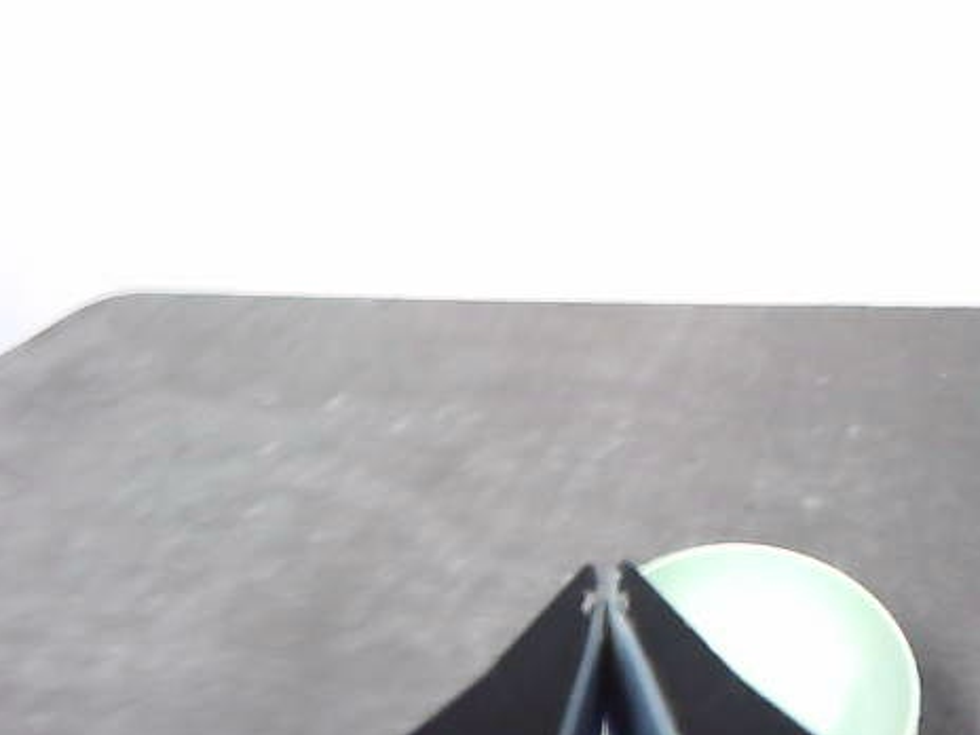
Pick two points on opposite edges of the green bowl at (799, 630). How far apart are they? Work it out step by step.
Physical span: about 12.4 cm
Edges: (692, 547), (917, 722)
Span in pixels = sqrt((917 - 692)^2 + (722 - 547)^2) = 285 px
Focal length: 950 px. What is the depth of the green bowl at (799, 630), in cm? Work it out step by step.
Depth = focal length * physical span / span in pixels = 950 * 12.4 / 285 = 41.3 cm
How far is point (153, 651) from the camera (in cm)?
56.0
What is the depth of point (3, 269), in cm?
106.5
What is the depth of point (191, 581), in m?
0.611
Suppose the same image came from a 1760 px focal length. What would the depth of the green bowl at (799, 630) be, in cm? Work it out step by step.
Depth = focal length * physical span / span in pixels = 1760 * 12.4 / 285 = 76.6 cm
